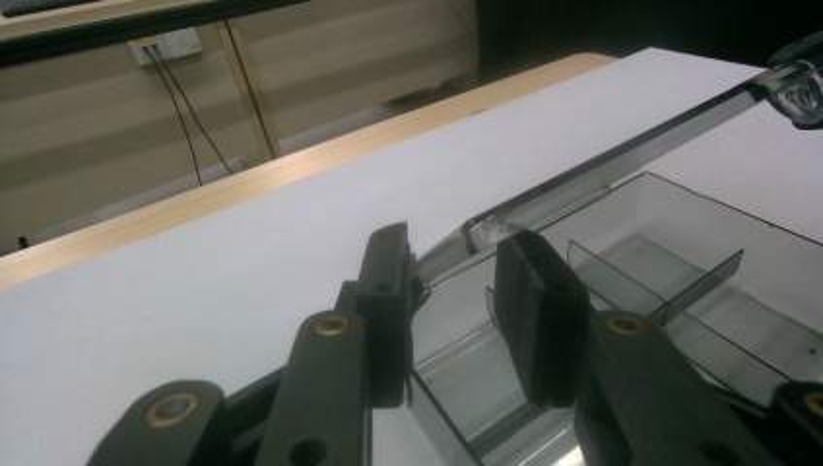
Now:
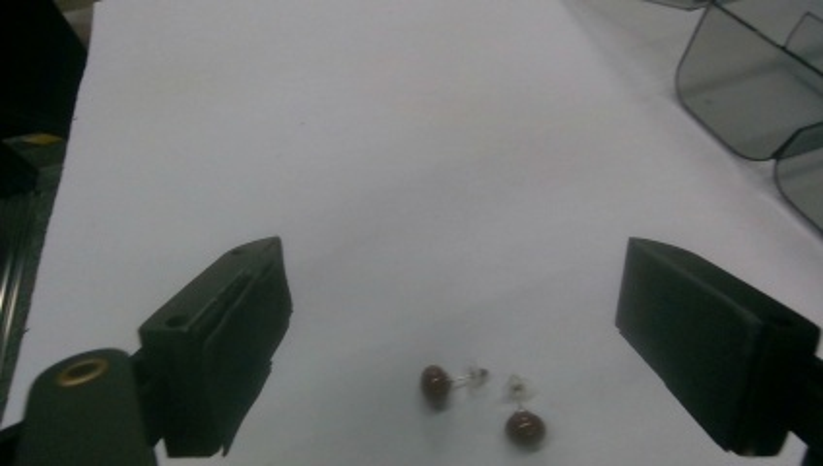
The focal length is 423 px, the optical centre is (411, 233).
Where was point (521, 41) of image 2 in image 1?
[266, 336]
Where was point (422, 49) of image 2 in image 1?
[164, 365]
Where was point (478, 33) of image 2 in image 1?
[227, 333]
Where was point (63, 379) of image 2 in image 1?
on the gripper
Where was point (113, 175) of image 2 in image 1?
out of view
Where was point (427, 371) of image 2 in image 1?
out of view
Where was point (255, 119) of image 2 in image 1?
out of view
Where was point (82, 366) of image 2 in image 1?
on the gripper
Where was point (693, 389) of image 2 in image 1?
on the gripper
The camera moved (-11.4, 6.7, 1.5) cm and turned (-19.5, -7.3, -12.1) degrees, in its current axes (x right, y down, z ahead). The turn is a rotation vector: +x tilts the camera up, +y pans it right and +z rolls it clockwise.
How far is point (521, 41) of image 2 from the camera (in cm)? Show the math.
Match in image 1: (266, 336)
Lens distortion: small
With the camera's turn undone = (266, 336) rotated by (19.5, 7.3, 12.1) degrees = (323, 164)
Shift in x = 323 − 521 = -198 px
Pixels from centre = 323 − 411 = -88 px
Depth = (focal length × move right − pixels from centre × move ahead) ÷ shift = (423 × (-11.4) − (-88) × 1.5) ÷ (-198) = (-4822.2 − (-132)) ÷ (-198) = -4690.2 ÷ (-198) = 23.7 cm
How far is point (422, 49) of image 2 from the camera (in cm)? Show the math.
Match in image 1: (164, 365)
Lens distortion: small
With the camera's turn undone = (164, 365) rotated by (19.5, 7.3, 12.1) degrees = (231, 170)
Shift in x = 231 − 422 = -191 px
Pixels from centre = 231 − 411 = -180 px
Depth = (focal length × move right − pixels from centre × move ahead) ÷ shift = (423 × (-11.4) − (-180) × 1.5) ÷ (-191) = (-4822.2 − (-270)) ÷ (-191) = -4552.2 ÷ (-191) = 23.8 cm
